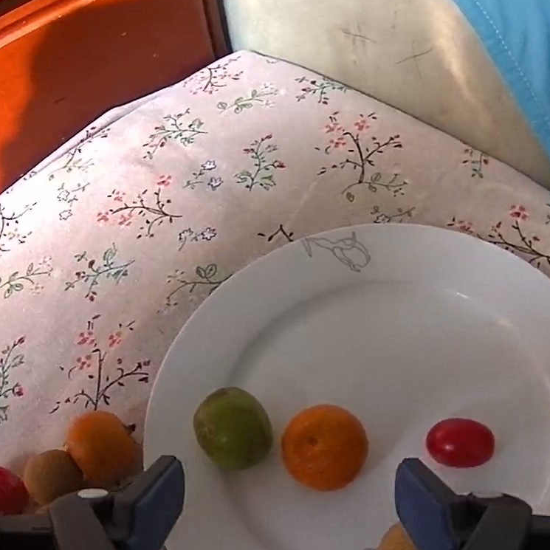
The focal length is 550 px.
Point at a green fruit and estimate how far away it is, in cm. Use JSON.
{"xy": [230, 424], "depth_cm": 20.5}
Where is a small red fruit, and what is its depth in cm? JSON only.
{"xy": [461, 444], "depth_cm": 19.6}
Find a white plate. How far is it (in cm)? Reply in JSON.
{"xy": [411, 327], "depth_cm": 24.4}
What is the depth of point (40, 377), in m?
0.267
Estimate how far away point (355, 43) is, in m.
0.327
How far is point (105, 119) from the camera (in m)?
0.387
